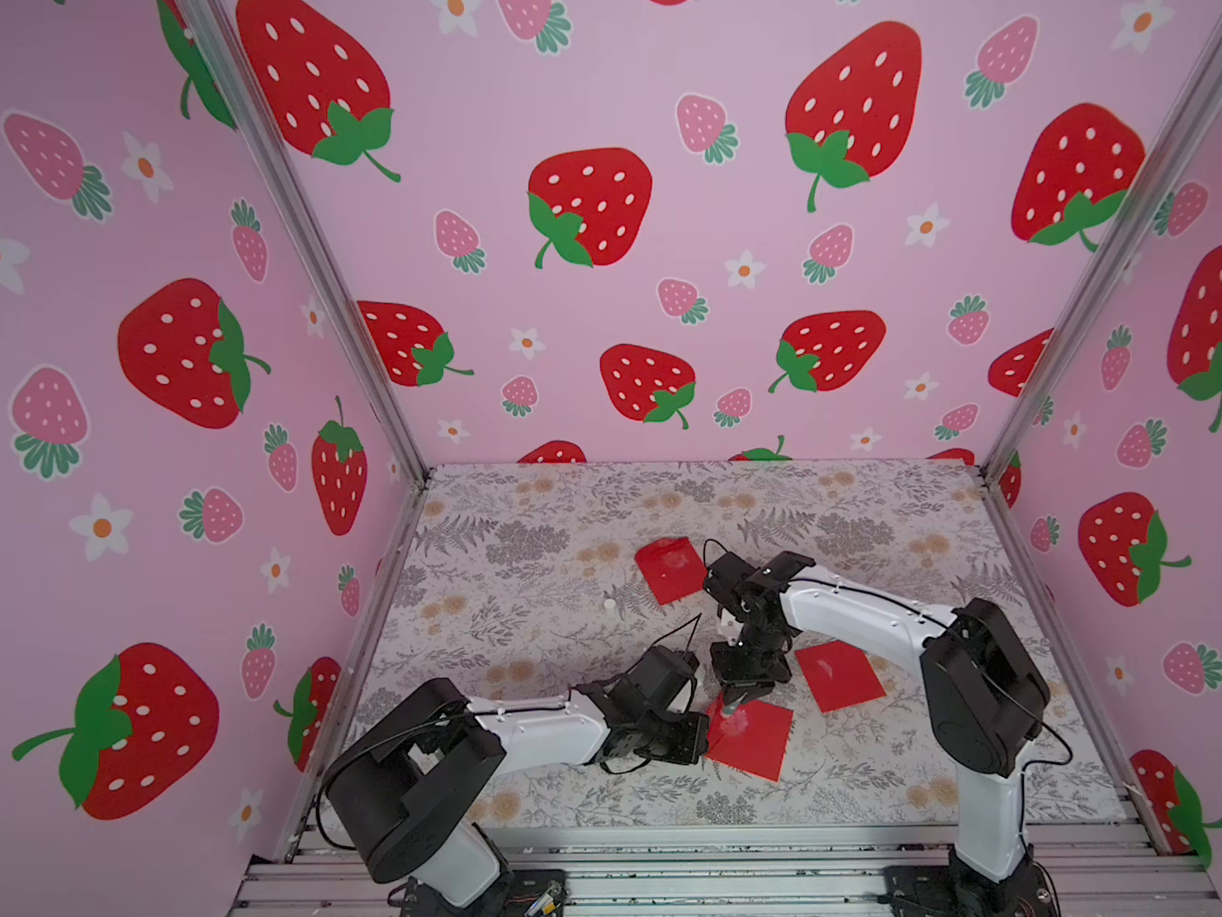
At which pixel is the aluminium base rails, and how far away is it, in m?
(795, 900), 0.770 m
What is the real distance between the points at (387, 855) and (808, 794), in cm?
58.4
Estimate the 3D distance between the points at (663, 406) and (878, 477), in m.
0.462
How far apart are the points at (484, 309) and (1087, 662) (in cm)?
115.9
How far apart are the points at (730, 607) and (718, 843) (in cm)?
33.6
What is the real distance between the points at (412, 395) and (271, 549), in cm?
41.8
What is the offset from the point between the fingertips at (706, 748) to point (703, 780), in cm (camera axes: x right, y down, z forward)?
-0.5, 3.6, -2.2
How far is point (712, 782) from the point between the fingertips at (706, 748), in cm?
4.6
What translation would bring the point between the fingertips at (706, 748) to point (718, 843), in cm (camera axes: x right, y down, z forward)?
1.4, 11.2, -5.0
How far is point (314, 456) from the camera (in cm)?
93.3
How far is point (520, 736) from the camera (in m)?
0.518
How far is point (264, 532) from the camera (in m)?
0.764
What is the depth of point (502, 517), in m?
1.163
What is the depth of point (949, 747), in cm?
53.8
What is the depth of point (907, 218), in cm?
90.2
